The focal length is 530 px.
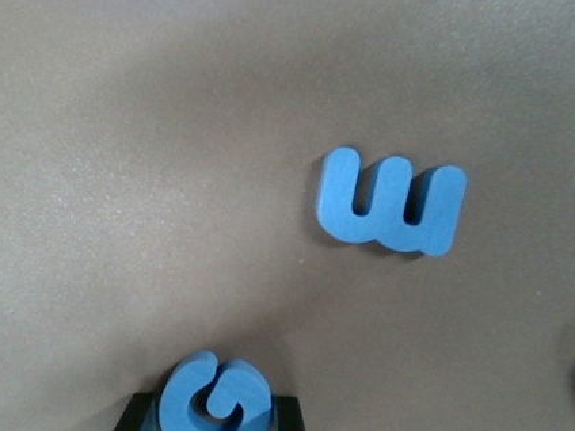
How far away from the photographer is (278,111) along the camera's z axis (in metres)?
0.144

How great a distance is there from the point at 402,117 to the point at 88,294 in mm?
101

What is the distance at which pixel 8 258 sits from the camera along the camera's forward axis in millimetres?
144

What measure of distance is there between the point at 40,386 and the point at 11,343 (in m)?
0.016

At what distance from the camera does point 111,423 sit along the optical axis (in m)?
0.152

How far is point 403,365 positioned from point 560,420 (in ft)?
0.165

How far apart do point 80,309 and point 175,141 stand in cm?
5.6

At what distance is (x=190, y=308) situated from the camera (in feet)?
0.489

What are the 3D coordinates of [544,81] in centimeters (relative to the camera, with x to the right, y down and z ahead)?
(6.8, -3.5, 14.6)

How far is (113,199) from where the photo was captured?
0.144 m

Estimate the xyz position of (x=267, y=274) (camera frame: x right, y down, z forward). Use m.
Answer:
(-0.006, 0.017, 0.149)

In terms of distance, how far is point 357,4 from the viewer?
0.141 meters

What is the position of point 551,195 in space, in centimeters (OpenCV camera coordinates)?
(7.2, -0.5, 15.0)

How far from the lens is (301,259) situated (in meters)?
0.149

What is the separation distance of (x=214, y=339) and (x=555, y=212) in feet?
0.334

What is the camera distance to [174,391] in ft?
0.470

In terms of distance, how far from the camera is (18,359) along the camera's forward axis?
0.486 ft

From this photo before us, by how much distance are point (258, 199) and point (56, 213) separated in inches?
2.25
